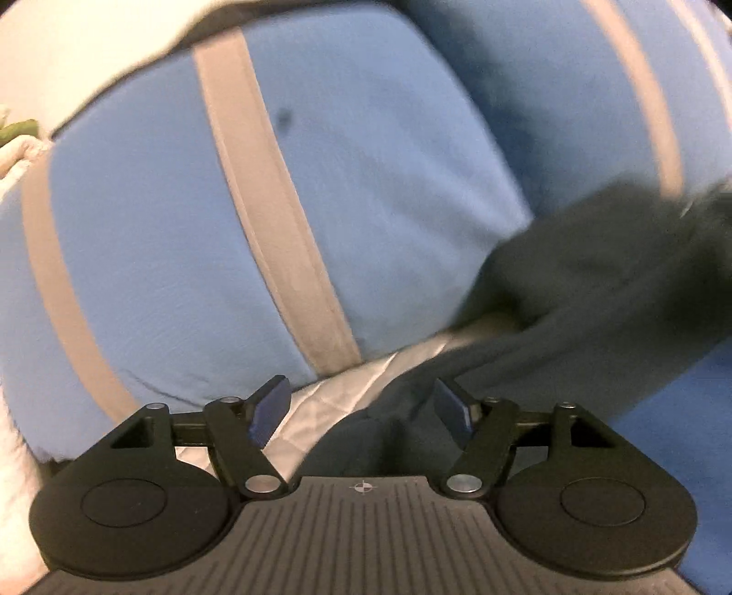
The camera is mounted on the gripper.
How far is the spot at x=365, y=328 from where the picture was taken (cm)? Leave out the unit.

26.5

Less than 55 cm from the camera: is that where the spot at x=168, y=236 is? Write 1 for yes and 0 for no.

1

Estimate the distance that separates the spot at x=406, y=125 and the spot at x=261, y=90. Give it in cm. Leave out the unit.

12.2

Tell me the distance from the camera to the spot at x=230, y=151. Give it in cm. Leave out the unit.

22.5

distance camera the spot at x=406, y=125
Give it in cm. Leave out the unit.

24.7

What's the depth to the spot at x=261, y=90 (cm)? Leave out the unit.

22.5

